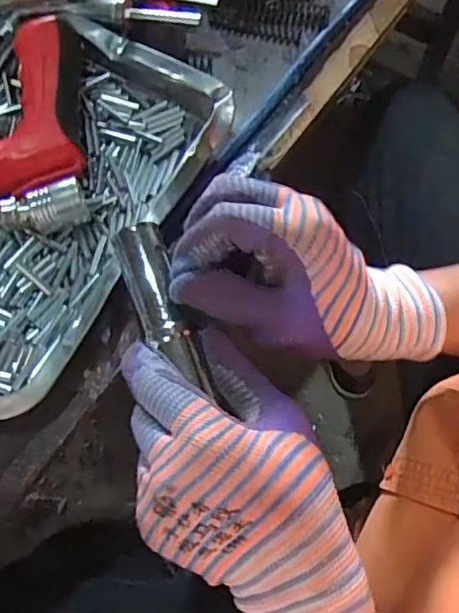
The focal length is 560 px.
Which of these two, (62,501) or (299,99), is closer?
(299,99)

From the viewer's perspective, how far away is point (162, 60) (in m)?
0.390

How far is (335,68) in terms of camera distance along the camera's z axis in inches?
17.21

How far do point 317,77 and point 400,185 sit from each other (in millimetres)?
154

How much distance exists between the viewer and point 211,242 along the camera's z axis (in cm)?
27.1

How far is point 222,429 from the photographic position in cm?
23.7

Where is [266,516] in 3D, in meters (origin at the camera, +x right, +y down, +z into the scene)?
(0.015, 0.088, 0.238)

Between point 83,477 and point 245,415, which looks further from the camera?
point 83,477

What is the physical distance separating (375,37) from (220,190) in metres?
0.260

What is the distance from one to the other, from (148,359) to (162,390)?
2.4 cm

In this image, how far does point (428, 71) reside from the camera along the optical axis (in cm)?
109.0

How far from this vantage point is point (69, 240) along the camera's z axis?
1.210ft

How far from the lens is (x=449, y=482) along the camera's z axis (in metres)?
0.326

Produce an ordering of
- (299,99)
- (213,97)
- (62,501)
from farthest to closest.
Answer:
(62,501) > (299,99) > (213,97)

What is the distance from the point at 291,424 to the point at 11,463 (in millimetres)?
172

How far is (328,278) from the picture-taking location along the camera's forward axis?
0.276m

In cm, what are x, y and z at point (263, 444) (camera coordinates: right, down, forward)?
(1.5, 6.0, 24.5)

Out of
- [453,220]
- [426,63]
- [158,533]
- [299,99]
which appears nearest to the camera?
[158,533]

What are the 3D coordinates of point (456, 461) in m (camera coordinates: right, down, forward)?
(0.130, 0.089, 0.327)

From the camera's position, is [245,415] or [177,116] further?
[177,116]

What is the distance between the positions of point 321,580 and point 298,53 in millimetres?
370

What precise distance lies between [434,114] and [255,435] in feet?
1.431

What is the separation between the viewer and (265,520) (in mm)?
238
